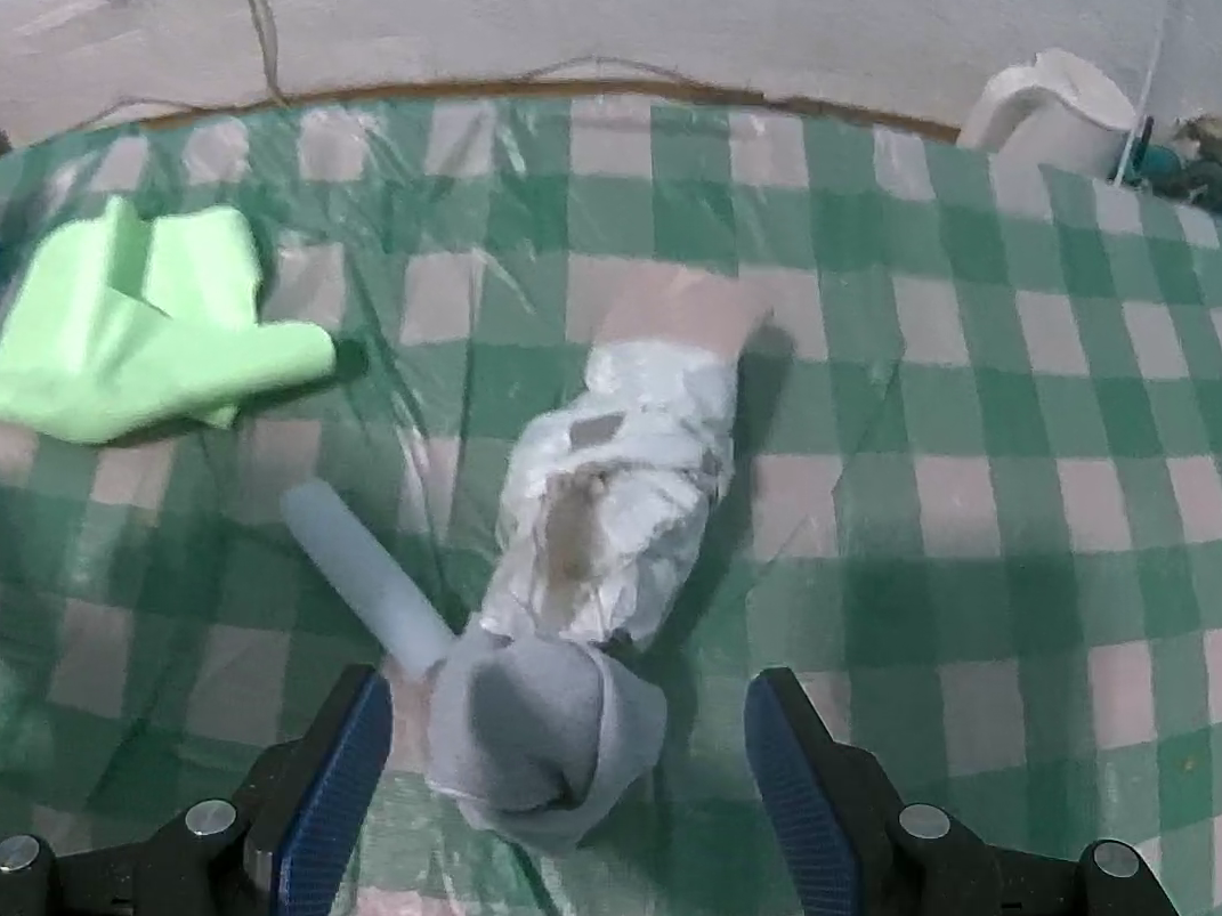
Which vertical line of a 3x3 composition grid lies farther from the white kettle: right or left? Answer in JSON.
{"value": "left"}
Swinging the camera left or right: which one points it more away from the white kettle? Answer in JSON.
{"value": "left"}
